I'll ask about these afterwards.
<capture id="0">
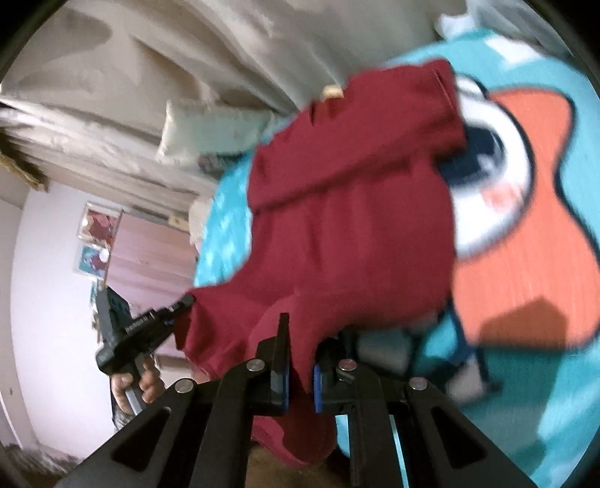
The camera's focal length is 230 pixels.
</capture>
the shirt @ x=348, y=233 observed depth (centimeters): 20.3
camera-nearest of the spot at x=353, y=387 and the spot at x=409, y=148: spot at x=353, y=387
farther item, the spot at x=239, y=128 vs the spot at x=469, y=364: spot at x=239, y=128
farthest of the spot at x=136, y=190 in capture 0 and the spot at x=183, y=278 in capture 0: spot at x=183, y=278 in capture 0
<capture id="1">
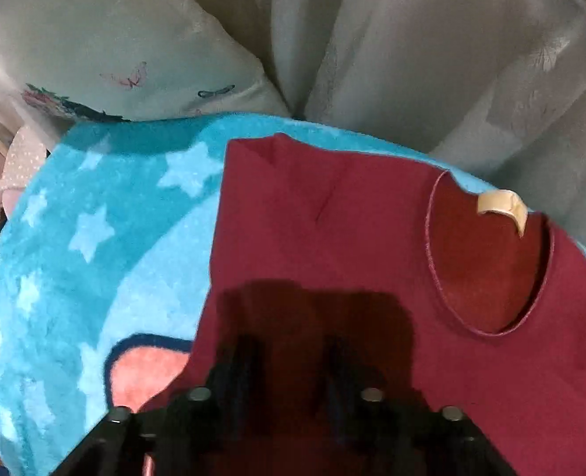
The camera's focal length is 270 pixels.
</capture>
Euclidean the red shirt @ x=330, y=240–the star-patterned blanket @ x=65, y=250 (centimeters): 22.3
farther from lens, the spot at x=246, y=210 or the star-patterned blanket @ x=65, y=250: star-patterned blanket @ x=65, y=250
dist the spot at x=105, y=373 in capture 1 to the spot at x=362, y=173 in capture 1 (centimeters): 20.8
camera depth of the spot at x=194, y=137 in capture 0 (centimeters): 45.1
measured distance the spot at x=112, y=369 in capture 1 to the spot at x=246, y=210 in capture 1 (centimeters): 13.3
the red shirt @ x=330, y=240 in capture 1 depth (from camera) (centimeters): 13.8
